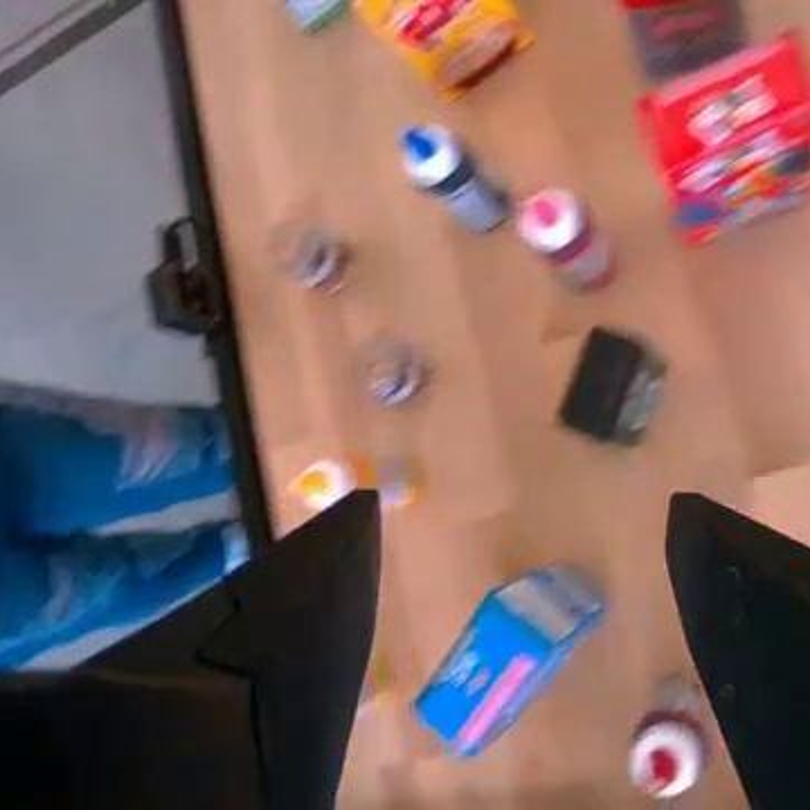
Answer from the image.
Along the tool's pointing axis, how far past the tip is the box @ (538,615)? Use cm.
Around 19.8 cm to go.

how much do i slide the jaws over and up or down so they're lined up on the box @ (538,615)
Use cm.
2.6 cm right and 16.6 cm down should do it.

